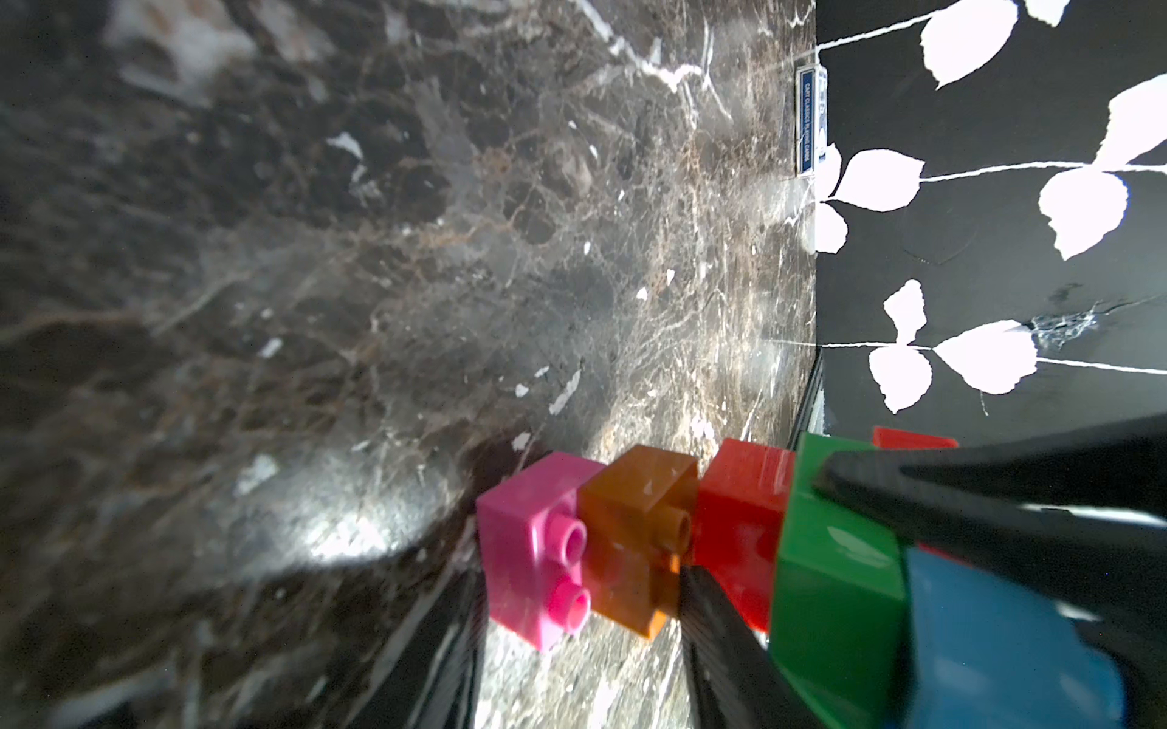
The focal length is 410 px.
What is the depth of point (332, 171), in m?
0.072
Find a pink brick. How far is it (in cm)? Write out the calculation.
Pixel: (532, 535)
Edges: (480, 545), (582, 555)
Apparent size = √((582 - 480)² + (555 - 545)²) = 102 px
True size ≈ 2.4 cm
Distance from the camera = focal length · true size / apparent size = 410 · 2.4 / 102 = 9.6 cm
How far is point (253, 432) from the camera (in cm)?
6.4
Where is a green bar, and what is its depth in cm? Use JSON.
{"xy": [840, 598], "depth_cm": 6.7}
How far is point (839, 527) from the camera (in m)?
0.078
